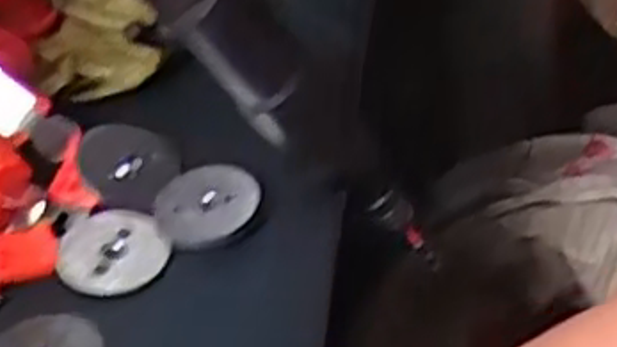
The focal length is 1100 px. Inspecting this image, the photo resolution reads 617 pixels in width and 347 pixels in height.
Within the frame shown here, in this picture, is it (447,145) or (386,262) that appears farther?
(447,145)

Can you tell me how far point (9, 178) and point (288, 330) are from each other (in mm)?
140

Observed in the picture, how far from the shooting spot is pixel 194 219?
1.657 ft

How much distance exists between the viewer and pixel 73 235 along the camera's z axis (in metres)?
0.502

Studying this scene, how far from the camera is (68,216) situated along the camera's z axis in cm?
50.8

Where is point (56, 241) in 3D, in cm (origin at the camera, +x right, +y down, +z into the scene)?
(-10.9, 3.0, 49.8)

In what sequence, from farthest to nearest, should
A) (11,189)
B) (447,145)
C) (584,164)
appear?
(447,145), (584,164), (11,189)

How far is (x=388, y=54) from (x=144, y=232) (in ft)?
1.929

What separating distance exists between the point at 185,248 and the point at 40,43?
0.581 ft

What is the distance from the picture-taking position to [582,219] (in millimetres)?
728

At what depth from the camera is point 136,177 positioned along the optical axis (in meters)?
0.533

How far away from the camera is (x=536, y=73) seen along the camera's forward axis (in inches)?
47.23

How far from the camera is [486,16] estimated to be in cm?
104.9

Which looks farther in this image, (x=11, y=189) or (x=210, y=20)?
(x=11, y=189)

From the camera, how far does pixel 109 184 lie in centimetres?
52.1

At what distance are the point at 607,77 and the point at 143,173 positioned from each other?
0.897 metres

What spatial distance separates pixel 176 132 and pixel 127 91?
55 millimetres

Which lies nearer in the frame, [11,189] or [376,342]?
[11,189]

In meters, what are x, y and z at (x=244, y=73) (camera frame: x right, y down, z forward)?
(-0.026, -0.041, 0.475)

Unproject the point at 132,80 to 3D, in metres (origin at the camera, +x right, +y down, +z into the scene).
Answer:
(-0.090, -0.047, 0.595)

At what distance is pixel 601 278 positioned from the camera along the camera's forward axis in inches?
28.54

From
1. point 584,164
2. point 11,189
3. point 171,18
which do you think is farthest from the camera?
point 584,164

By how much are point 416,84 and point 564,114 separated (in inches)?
10.20
